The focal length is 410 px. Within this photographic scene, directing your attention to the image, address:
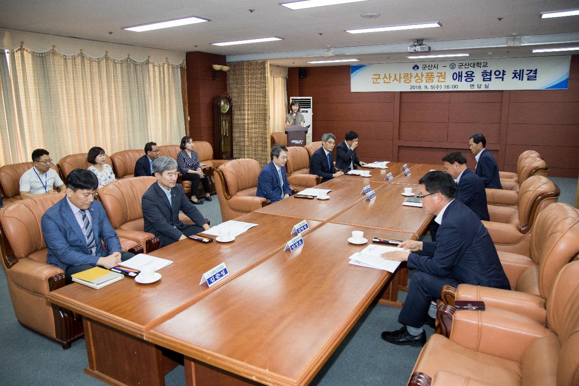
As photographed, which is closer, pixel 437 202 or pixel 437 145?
pixel 437 202

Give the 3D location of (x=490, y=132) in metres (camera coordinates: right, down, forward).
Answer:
(4.60, -1.38, 9.27)

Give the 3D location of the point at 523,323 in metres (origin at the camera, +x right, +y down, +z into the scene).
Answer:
(1.09, 0.61, 1.89)

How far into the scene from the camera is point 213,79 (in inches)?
337

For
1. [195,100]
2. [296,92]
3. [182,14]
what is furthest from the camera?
[296,92]

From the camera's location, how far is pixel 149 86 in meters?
7.71

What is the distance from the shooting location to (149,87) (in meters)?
7.71

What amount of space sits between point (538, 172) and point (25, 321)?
5.26 metres

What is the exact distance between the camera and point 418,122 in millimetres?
10000

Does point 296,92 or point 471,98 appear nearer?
point 471,98

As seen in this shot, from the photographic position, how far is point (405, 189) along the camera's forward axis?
427 cm

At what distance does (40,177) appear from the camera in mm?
4730

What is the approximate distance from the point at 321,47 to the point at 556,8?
13.4 feet

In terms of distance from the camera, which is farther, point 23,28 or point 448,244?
point 23,28

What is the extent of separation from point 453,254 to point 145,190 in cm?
272

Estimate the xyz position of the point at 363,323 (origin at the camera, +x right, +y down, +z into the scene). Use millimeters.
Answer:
(555, 980, 3039)

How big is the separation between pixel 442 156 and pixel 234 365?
949cm

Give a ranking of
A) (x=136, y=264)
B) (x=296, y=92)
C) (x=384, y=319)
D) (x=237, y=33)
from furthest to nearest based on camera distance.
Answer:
(x=296, y=92) > (x=237, y=33) > (x=384, y=319) > (x=136, y=264)

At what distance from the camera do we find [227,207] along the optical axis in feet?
15.3

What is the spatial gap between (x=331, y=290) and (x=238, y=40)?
580 cm

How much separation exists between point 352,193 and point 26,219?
9.67ft

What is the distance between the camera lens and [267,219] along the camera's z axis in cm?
332

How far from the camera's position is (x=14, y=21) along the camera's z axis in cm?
501
